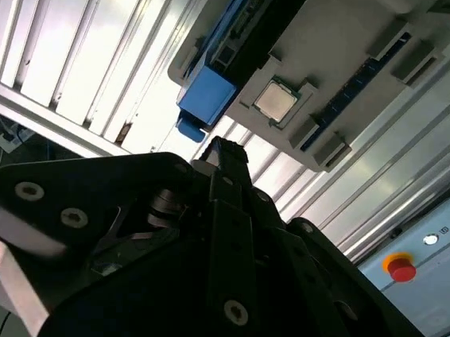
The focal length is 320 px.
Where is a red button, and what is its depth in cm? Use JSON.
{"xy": [401, 270], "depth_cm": 38.4}
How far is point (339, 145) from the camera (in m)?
0.324
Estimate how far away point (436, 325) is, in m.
0.472
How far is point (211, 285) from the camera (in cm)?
6.8
